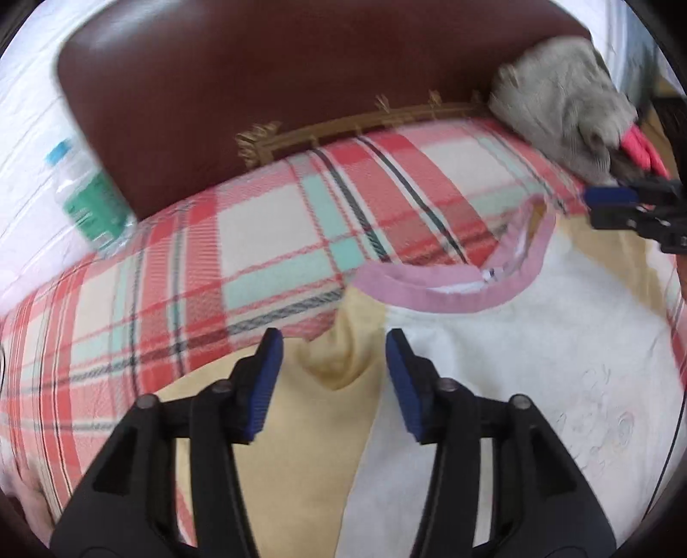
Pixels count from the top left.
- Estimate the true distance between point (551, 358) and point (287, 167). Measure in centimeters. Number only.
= 27.8
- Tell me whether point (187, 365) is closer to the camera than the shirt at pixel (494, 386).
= Nope
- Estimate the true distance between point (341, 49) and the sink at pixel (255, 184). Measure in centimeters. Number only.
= Not in view
